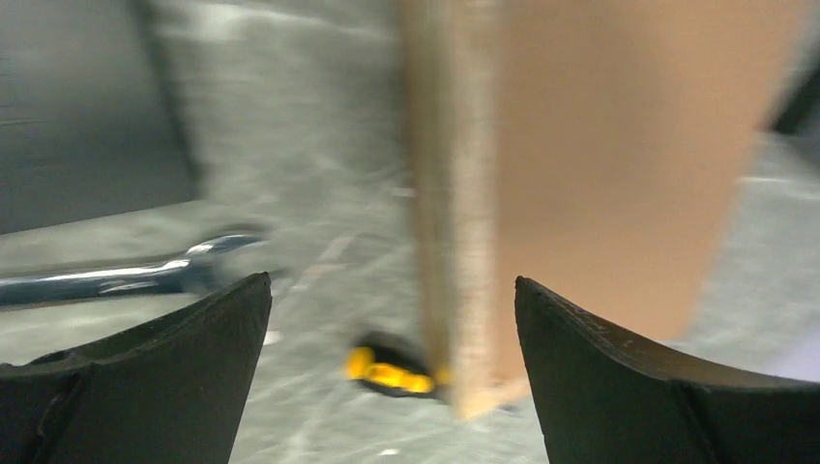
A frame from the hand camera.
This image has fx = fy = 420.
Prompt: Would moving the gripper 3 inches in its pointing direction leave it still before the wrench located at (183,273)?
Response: No

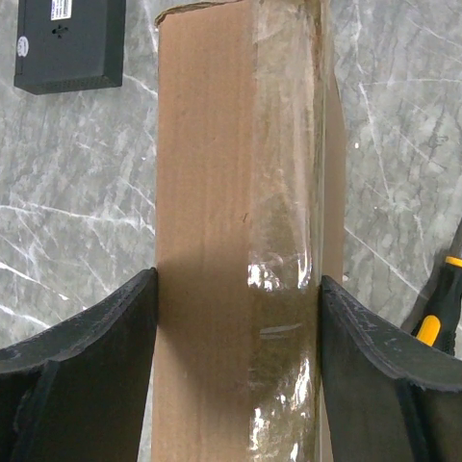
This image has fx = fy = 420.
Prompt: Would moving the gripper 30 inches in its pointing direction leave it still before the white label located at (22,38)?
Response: No

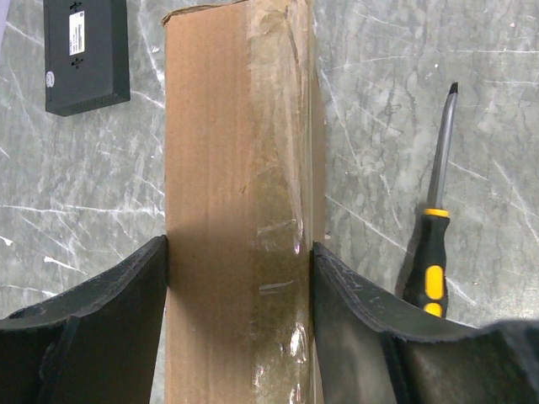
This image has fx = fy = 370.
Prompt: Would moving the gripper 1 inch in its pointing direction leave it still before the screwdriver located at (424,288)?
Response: Yes

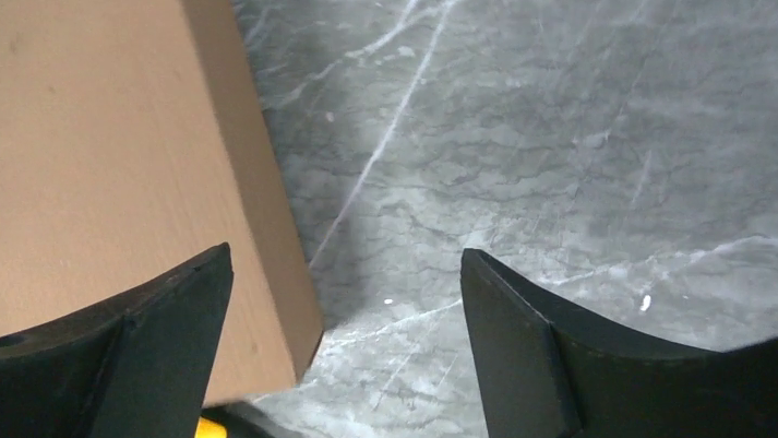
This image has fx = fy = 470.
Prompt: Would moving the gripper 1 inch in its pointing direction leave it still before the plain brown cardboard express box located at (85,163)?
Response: Yes

